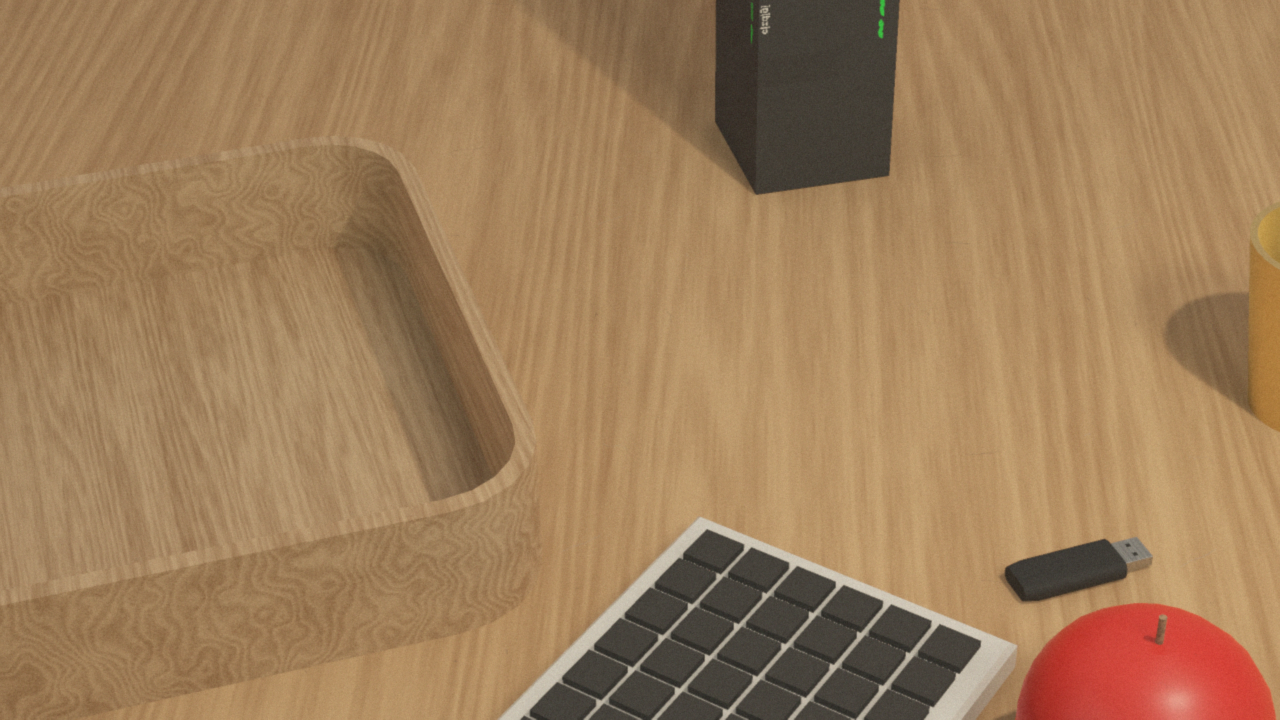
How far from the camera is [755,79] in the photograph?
1.017 metres

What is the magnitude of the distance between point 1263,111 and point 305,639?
57.0cm

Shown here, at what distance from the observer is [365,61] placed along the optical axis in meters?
1.160

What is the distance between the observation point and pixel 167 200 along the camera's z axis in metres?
0.974

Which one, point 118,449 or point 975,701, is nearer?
point 975,701

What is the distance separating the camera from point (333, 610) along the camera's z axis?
30.91 inches

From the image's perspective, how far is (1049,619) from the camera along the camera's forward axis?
2.662 ft

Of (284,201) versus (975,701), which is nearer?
(975,701)

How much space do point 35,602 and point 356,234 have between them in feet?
0.995

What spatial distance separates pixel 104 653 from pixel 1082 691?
324mm

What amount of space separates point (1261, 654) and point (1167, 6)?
0.500 metres

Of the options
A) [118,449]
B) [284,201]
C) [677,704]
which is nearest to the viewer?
[677,704]

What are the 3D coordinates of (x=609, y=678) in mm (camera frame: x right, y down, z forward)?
(-10, 107, 765)

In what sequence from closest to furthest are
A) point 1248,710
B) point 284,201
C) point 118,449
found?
point 1248,710 → point 118,449 → point 284,201

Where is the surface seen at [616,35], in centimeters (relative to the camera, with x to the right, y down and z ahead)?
(-1.2, -16.9, 118.0)

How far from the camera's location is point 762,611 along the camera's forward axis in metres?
0.792

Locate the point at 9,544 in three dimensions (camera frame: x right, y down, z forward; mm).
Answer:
(-235, 69, 848)

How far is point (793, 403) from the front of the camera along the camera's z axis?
918 millimetres

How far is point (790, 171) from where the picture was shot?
104.5 cm

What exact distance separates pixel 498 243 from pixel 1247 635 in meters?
0.382

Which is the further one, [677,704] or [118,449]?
[118,449]

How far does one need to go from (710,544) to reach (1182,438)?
0.676ft

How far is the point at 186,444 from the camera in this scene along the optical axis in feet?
2.941
